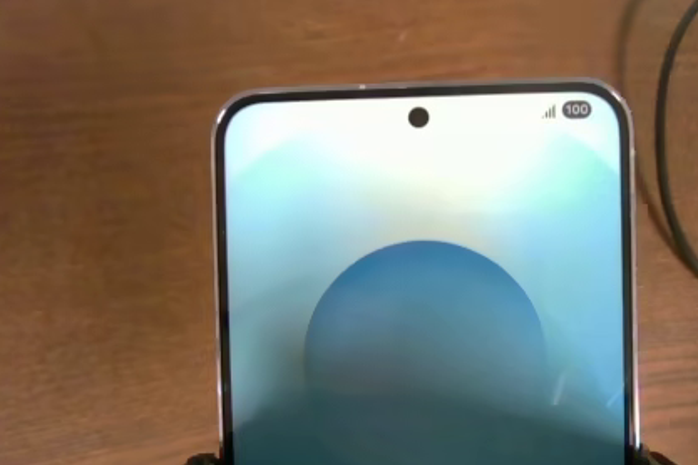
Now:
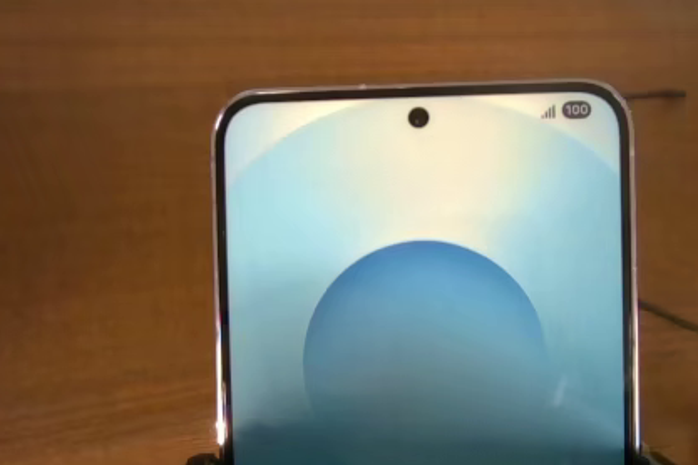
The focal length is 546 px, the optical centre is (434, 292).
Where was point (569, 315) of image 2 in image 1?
moved
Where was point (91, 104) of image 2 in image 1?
out of view
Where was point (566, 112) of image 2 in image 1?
moved
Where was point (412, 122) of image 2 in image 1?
moved
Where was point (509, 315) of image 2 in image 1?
moved
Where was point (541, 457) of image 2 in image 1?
moved
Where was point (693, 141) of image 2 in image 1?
out of view
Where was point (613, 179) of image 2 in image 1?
moved
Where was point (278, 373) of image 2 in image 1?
moved
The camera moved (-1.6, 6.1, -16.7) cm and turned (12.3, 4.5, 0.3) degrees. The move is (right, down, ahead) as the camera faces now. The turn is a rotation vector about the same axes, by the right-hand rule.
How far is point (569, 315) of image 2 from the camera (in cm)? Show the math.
In image 1: it moved, so can't triangulate
Depth by eye ≈ 9.1 cm
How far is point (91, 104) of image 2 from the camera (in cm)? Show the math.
In image 1: out of view, so can't triangulate
Depth by eye ≈ 41.5 cm
